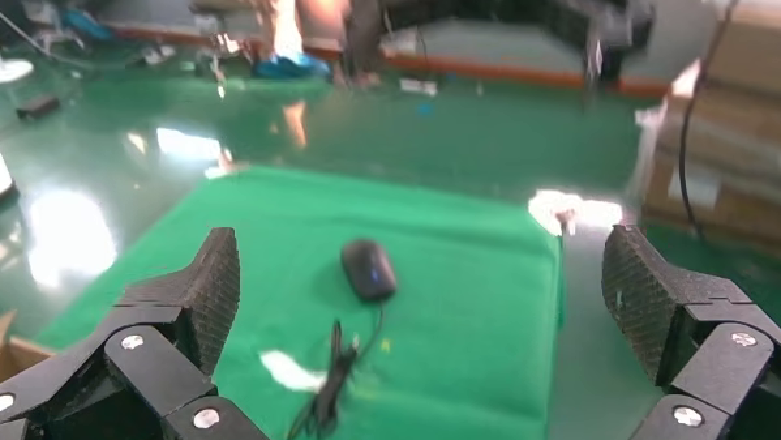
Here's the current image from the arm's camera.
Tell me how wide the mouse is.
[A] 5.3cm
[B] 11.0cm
A
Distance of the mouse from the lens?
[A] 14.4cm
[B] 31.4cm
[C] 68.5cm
C
